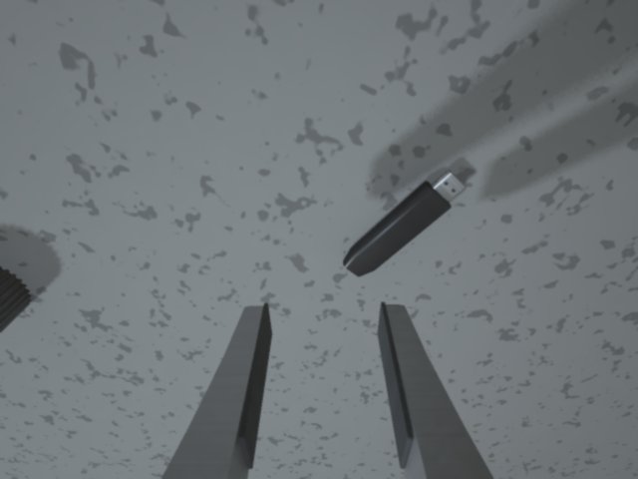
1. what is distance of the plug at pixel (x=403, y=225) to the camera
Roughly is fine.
0.11 meters, roughly.
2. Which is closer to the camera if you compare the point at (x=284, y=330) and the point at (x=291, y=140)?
Should be the point at (x=291, y=140).
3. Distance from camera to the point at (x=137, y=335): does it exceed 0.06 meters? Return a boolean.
true
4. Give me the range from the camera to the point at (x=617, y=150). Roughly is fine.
Close to 0.10 meters.
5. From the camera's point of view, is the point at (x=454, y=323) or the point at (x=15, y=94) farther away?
The point at (x=454, y=323) is the farther one.
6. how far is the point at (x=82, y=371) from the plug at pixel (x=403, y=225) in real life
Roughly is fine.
The distance is about 0.17 meters.
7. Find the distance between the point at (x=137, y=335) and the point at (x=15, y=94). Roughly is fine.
About 0.10 meters.
